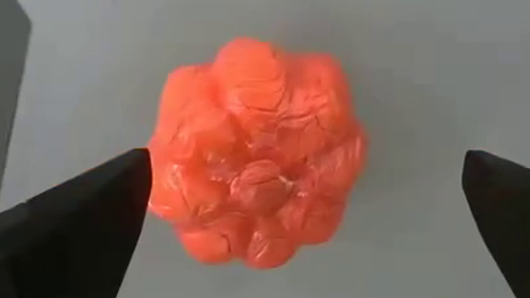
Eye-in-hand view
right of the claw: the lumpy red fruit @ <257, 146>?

no

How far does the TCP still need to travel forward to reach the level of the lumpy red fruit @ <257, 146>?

For the fingertips to be even with the lumpy red fruit @ <257, 146>, the arm must advance 0.9 cm.

